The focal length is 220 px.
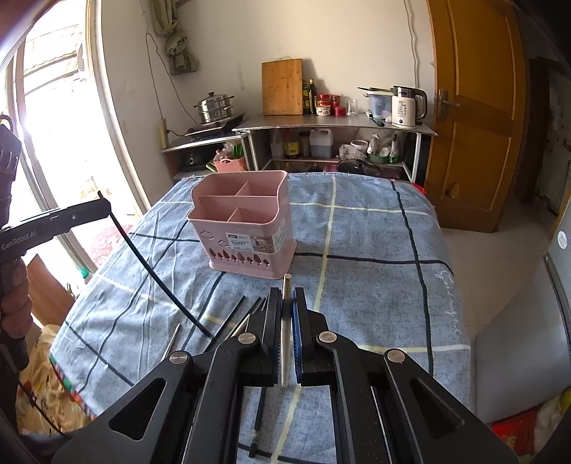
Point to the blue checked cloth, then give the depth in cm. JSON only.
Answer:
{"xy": [375, 232], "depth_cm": 39.0}

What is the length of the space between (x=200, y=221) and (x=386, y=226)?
1.119ft

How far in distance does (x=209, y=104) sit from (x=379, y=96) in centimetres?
111.7

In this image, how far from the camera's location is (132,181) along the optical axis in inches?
50.37

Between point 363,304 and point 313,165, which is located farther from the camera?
point 313,165

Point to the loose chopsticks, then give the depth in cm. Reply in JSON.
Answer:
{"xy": [228, 319], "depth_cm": 29.8}

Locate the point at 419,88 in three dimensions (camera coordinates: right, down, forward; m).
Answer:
(0.963, -1.072, 1.056)

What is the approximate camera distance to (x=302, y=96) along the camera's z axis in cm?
130.9

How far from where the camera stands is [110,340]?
268 millimetres

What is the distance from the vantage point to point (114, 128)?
3.275 ft

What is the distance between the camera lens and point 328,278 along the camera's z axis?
33.1 centimetres

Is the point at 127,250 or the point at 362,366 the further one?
the point at 127,250

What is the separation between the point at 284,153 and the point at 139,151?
1.086 m

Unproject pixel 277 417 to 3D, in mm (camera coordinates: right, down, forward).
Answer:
(-8, 200, 188)

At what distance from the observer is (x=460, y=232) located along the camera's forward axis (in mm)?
1282

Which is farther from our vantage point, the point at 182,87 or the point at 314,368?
the point at 182,87

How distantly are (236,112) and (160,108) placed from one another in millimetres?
630

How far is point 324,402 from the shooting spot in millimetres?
196

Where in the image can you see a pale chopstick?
(286, 328)

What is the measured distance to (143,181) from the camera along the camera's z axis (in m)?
1.311
